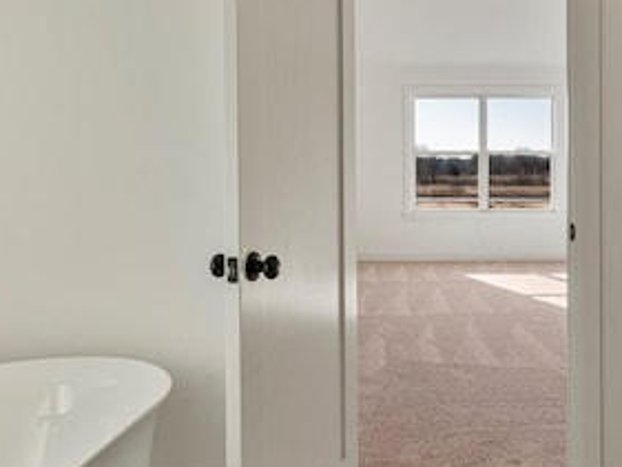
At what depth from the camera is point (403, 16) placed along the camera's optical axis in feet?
21.9

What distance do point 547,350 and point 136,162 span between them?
268 centimetres

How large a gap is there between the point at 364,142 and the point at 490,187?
1514 millimetres

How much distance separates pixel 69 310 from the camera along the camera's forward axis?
94.9 inches

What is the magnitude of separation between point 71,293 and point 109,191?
353mm

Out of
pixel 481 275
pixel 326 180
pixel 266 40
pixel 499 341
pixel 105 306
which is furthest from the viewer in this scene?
pixel 481 275

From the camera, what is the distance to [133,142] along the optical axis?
7.50 ft

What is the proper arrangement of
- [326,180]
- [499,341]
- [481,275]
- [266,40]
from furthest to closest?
[481,275] → [499,341] → [326,180] → [266,40]

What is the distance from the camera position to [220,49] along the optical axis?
86.4 inches

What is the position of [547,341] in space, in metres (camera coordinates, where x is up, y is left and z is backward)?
(-0.68, -1.48, -4.06)

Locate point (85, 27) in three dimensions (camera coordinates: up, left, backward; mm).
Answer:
(659, 690, -2267)

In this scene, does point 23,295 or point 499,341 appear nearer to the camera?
point 23,295

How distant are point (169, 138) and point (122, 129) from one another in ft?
0.49

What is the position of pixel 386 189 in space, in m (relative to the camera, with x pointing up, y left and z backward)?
(0.50, -0.86, -7.47)

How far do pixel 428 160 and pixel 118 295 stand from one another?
18.1ft

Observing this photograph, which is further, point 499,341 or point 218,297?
point 499,341

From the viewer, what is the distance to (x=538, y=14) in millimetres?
6433

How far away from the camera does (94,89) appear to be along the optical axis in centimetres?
229

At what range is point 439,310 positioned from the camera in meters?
5.04

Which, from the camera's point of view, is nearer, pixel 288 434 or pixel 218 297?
pixel 288 434

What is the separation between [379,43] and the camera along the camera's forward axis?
6.97 meters

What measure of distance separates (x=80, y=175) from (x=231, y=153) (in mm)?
1016

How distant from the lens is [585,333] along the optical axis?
6.92 feet
